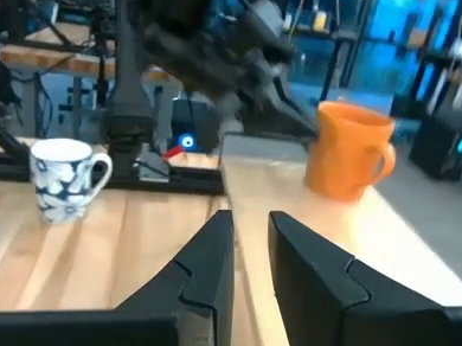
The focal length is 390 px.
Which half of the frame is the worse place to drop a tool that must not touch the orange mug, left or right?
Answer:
right
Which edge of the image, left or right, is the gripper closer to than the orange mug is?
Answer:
left
